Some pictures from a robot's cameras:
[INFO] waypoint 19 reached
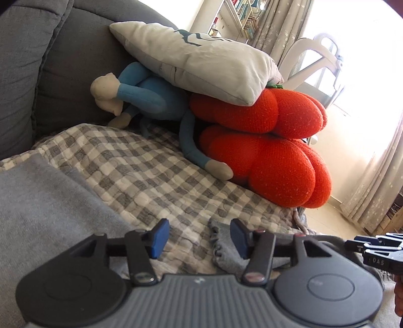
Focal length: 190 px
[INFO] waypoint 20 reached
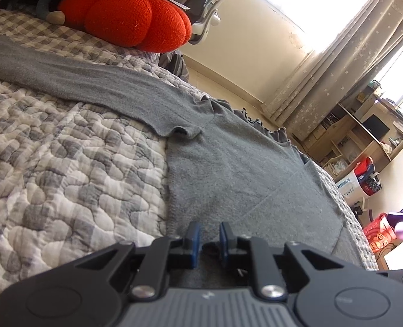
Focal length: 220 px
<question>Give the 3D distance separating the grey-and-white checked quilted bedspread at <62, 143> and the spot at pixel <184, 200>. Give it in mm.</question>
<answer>approx. 111 mm</answer>
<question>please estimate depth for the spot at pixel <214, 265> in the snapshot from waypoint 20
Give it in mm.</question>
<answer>approx. 139 mm</answer>
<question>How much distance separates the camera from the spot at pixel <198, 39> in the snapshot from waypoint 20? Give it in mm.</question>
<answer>approx. 1057 mm</answer>
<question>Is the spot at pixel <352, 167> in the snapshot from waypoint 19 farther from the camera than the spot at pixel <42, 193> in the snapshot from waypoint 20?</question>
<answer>yes</answer>
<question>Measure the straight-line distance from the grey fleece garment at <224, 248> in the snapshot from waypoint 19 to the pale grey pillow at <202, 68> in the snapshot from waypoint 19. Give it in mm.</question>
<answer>approx. 277 mm</answer>
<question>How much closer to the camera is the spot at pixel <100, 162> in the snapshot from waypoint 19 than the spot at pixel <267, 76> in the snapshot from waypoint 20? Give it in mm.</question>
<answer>1973 mm</answer>
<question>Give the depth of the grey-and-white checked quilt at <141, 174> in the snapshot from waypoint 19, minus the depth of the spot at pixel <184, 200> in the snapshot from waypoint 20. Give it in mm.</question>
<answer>84 mm</answer>
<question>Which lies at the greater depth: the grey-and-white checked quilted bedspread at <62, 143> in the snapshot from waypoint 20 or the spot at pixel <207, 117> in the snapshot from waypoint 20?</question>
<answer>the spot at pixel <207, 117> in the snapshot from waypoint 20</answer>
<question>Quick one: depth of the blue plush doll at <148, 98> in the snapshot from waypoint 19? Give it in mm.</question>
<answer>approx. 316 mm</answer>
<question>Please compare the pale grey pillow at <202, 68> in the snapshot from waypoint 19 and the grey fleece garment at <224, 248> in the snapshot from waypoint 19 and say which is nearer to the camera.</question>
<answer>the grey fleece garment</answer>
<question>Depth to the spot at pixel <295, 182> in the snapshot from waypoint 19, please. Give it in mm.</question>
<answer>approx. 313 mm</answer>
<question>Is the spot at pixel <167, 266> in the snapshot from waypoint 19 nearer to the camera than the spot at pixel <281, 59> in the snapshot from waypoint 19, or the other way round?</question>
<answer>the spot at pixel <167, 266> in the snapshot from waypoint 19</answer>
